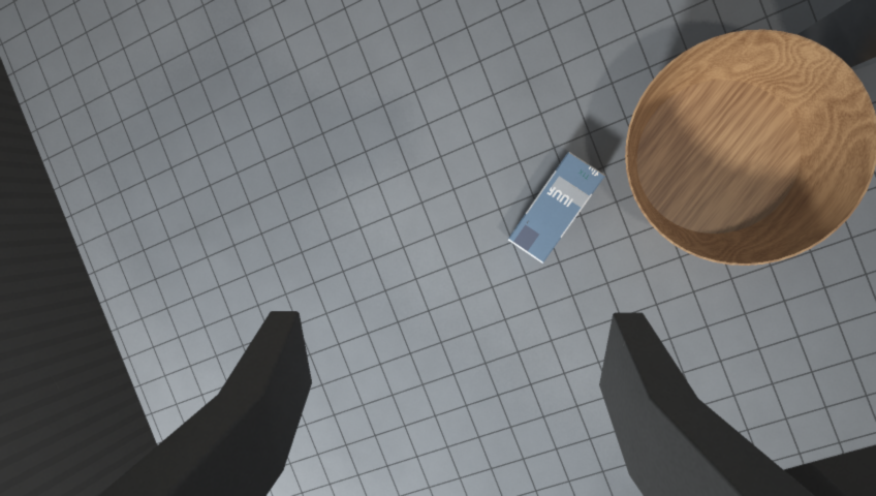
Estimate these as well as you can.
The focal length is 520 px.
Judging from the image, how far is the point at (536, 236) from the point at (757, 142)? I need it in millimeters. About 141 mm
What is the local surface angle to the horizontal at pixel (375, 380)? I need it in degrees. About 0°
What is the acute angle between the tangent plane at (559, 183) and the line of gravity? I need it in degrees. About 90°
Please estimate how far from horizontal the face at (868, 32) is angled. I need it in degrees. About 90°
